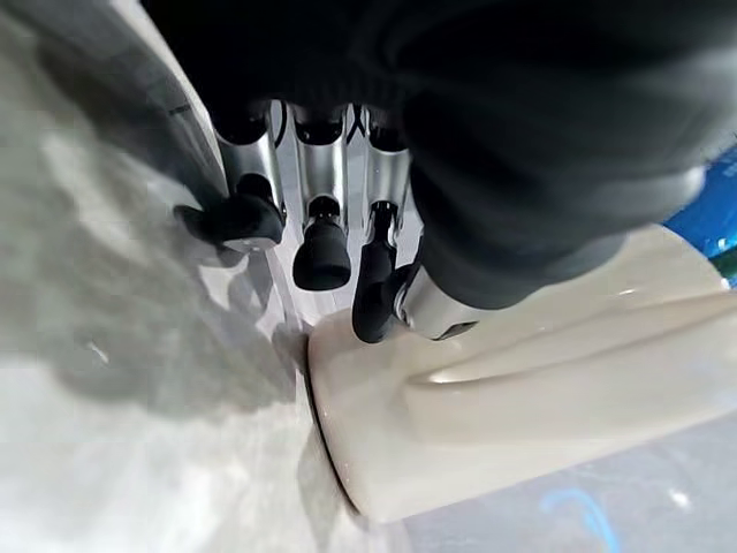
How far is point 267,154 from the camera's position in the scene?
11.1 cm

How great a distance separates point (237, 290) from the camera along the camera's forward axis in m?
0.112

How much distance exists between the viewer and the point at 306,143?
12.4 cm

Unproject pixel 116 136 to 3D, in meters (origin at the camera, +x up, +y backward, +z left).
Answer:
(0.033, -0.074, 0.053)

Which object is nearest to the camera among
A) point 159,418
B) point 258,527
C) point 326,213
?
point 159,418

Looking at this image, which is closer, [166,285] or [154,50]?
[166,285]

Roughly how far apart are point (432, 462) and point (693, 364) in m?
0.105

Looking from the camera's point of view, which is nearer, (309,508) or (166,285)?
(166,285)

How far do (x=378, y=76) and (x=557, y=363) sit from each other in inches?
4.82

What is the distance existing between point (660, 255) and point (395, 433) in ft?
0.436

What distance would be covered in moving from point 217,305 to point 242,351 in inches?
0.62

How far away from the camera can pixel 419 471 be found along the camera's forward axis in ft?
0.510

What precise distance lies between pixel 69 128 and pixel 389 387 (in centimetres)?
13.3

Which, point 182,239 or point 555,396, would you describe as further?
point 555,396

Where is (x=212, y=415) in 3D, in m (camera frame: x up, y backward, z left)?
(-0.025, -0.077, 0.035)

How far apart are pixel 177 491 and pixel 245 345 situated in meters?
0.050

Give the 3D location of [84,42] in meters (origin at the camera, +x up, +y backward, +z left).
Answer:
(0.053, -0.073, 0.060)

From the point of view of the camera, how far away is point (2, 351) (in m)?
0.039

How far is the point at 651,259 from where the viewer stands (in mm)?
147

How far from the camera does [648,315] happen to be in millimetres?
137

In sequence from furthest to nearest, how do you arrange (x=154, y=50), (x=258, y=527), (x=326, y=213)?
1. (x=326, y=213)
2. (x=154, y=50)
3. (x=258, y=527)

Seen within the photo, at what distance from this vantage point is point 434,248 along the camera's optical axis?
75mm

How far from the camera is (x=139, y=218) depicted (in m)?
0.073
